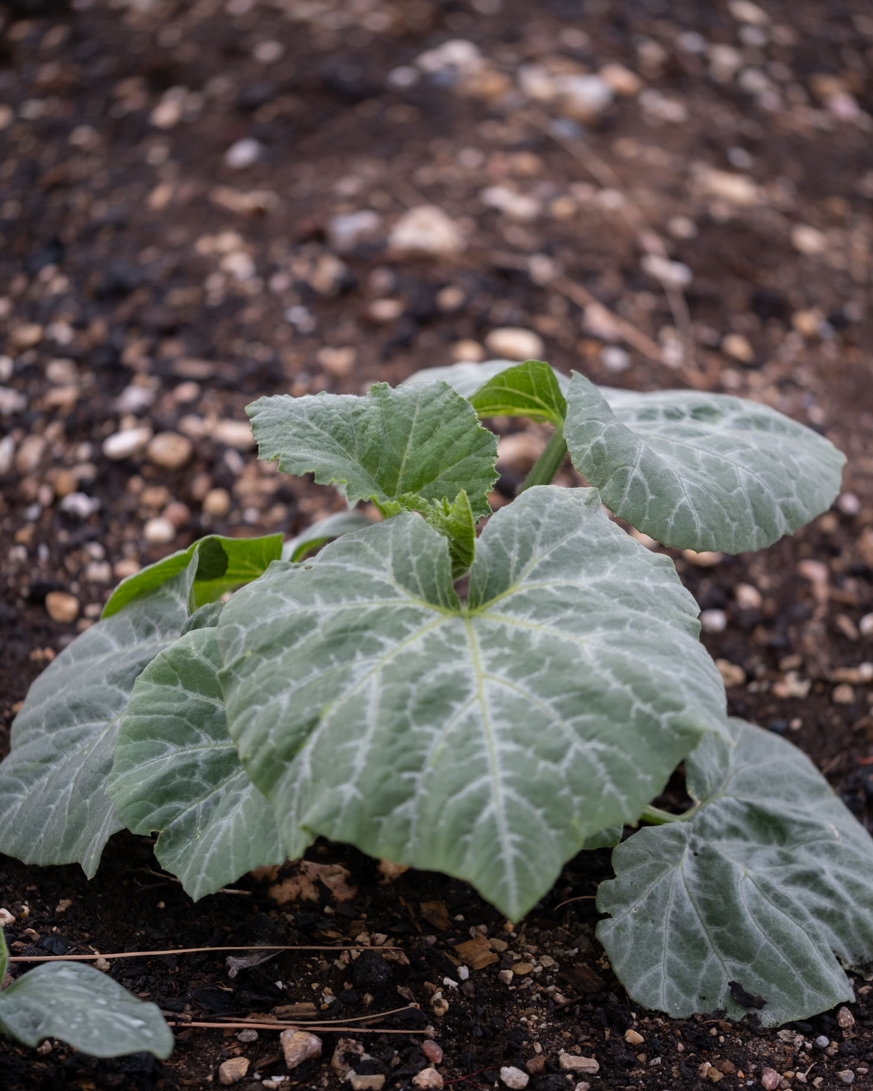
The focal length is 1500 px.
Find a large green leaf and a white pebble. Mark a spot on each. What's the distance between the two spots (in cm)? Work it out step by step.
Large green leaf: pixel (471, 692), depth ≈ 42.1 cm
White pebble: pixel (426, 232), depth ≈ 79.3 cm
Offset in the image plane ≈ 20.6 cm
Depth offset = 79.3 - 42.1 = 37.2 cm
Distance = √(offset in the image plane² + depth offset²) = √(20.6² + 37.2²) = 42.5 cm
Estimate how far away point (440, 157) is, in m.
0.850
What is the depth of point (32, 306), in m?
0.773
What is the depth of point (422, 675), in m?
0.423
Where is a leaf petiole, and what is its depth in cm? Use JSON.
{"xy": [547, 461], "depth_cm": 55.9}
